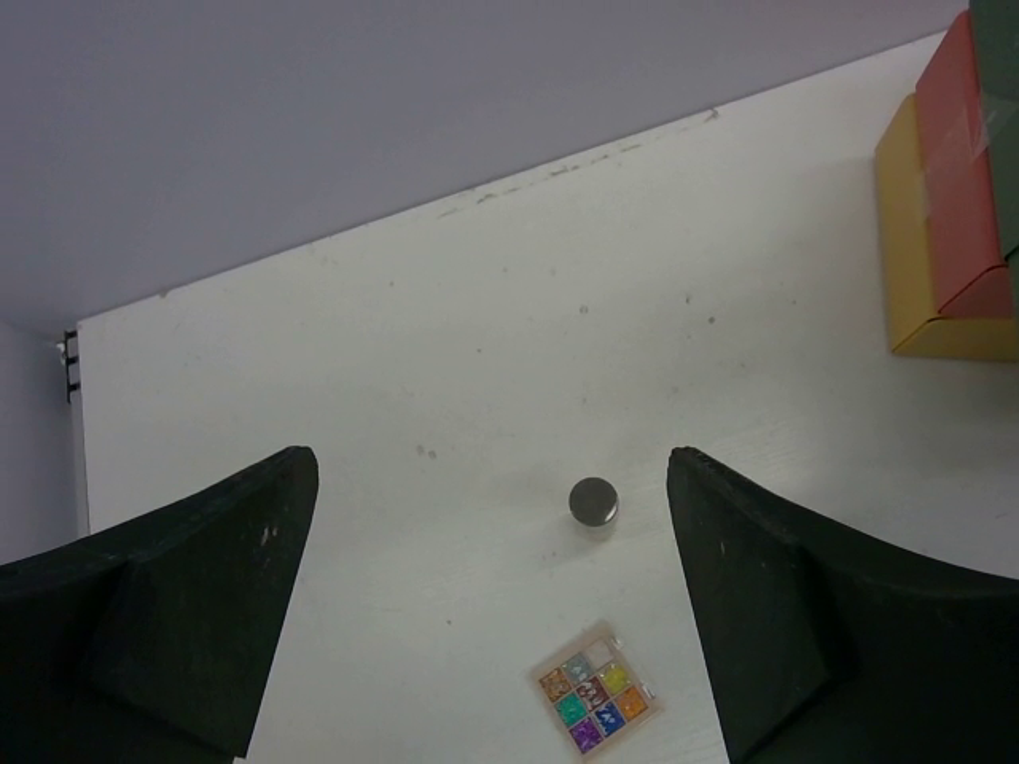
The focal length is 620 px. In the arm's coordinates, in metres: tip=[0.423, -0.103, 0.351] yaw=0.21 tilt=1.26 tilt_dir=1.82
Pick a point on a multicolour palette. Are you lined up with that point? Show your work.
Multicolour palette: at (593, 693)
Where the gripper would land if it went straight down: (562, 580)
Gap right in the image ≈ 0.020 m
Gap up in the image ≈ -0.079 m
Image right, in the arm's axes = (cos(yaw), sin(yaw)) = (cos(0.21), sin(0.21)) = (0.978, 0.208)
Image up, in the arm's axes = (-sin(yaw), cos(yaw)) = (-0.208, 0.978)
Move = gap right · image right + gap up · image up = 0.020 · (0.978, 0.208) + (-0.079) · (-0.208, 0.978) = (0.036, -0.073) m
Goal = tip + move = (0.423, -0.103) + (0.036, -0.073) = (0.459, -0.176) m
Length of the move = √(0.036² + (-0.073)²) = 0.081 m
Lined up (within 0.02 m)? 0.081 ≥ 0.02, so no
